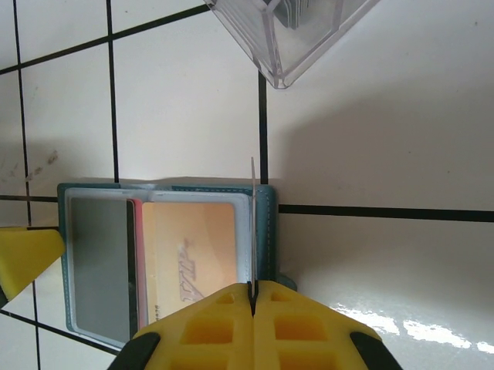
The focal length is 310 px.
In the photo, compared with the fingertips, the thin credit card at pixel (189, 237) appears higher.
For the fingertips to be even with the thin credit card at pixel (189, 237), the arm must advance 57 mm.
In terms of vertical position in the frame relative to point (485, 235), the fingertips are further down.
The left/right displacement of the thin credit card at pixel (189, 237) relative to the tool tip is 31 mm to the left.
